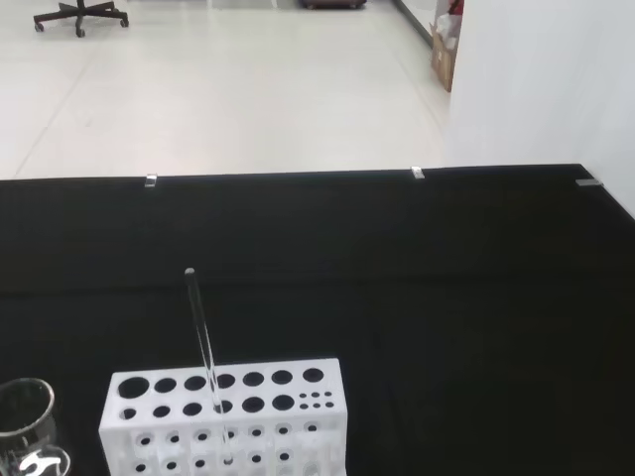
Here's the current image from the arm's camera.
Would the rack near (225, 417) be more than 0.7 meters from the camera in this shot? no
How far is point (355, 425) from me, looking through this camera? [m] 0.669 meters from the camera.
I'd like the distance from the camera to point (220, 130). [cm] It's roughly 275.2 centimeters from the lens.
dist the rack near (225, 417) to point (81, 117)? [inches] Estimated: 101.3 inches.
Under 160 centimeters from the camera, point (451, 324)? yes
